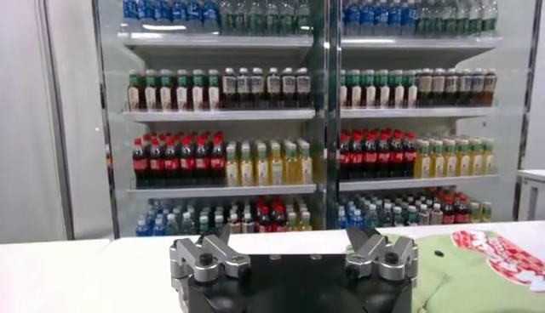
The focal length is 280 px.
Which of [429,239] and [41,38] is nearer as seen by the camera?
[429,239]

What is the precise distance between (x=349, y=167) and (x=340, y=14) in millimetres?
706

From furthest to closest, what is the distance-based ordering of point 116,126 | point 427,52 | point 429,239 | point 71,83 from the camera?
point 71,83 → point 427,52 → point 116,126 → point 429,239

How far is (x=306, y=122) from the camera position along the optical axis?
153.6 centimetres

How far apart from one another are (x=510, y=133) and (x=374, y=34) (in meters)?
0.85

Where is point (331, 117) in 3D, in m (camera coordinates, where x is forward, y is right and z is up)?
(1.255, 0.254, 0.187)

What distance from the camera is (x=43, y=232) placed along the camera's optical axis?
1860 mm

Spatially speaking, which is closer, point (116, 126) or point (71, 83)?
point (116, 126)

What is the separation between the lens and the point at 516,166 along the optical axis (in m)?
1.38

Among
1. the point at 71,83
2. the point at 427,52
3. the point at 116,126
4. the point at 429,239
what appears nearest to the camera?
the point at 429,239

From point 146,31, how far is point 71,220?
1385 millimetres

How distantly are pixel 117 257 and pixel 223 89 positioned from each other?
0.94m

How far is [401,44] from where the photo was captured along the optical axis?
1.38 metres

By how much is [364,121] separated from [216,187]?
0.94 meters

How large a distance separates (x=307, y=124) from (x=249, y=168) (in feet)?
1.36

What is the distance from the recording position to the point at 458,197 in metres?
1.54

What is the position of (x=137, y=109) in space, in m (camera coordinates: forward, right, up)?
(1.278, -0.632, 0.230)

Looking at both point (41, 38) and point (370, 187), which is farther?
point (41, 38)

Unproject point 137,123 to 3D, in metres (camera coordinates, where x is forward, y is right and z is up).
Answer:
(1.506, -0.744, 0.193)

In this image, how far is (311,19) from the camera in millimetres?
1336

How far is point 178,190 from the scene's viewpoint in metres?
1.29

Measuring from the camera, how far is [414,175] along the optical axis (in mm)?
1463

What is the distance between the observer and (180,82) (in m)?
1.29
